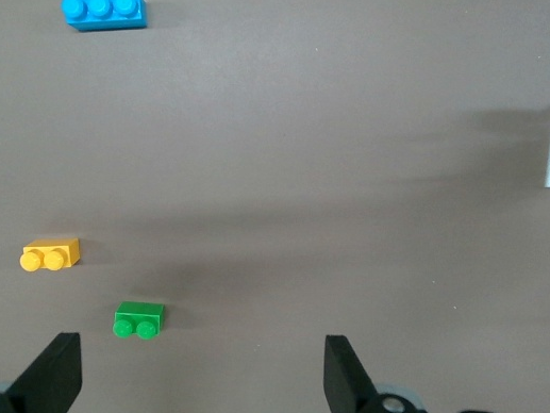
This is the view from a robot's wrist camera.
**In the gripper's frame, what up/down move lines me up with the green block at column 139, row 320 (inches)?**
Down by 6.2 in

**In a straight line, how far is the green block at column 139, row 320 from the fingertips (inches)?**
About 17.3 in

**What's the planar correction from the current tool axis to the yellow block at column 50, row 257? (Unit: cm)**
Left by 23.0 cm, down by 6.3 cm

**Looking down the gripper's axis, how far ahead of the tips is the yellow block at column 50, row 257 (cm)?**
About 37.7 cm

